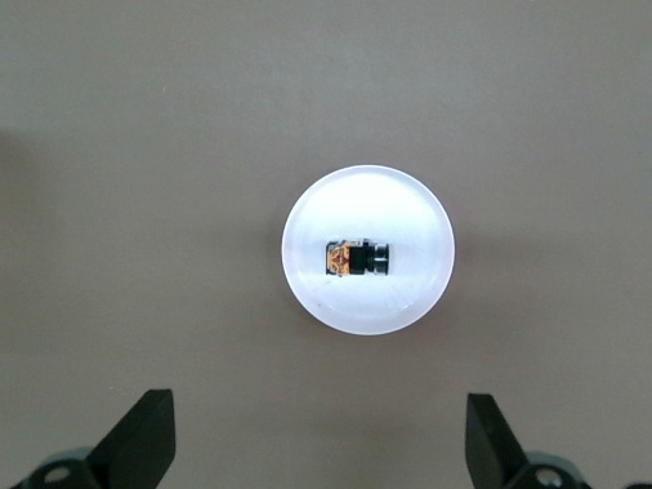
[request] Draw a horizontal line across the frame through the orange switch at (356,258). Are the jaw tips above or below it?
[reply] below
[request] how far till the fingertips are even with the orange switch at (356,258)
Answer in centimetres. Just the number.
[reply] 35.7
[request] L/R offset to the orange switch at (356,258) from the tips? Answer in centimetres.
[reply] 1.3 to the right
